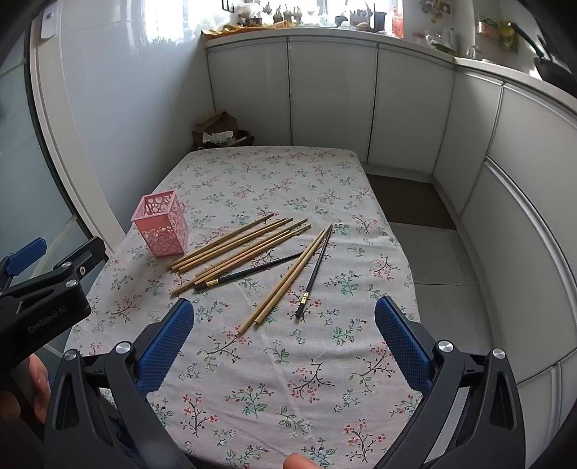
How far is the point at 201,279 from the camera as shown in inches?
13.54

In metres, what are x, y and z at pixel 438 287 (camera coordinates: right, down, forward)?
(0.550, 0.171, 0.646)

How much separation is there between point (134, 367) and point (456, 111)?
1234 millimetres

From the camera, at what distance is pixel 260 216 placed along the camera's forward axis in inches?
18.06

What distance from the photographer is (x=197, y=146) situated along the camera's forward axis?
89.1 cm

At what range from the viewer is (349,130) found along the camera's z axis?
3.161 feet

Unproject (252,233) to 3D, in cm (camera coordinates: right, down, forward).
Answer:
(-6.0, -1.2, 41.9)

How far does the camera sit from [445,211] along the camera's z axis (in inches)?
36.35

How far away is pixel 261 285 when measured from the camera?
34.0 centimetres

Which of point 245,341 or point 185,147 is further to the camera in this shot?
point 185,147

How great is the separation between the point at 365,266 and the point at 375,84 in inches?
35.35

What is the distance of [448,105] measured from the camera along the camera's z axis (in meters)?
0.714

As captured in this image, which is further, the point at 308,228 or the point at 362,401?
the point at 308,228

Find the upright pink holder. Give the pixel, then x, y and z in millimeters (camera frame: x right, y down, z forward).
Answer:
[162, 225], at (-207, -24, 337)

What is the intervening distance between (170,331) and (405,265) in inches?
14.66

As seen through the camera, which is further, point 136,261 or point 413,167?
point 413,167

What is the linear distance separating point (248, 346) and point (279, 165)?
0.480 metres

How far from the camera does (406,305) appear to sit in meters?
0.290
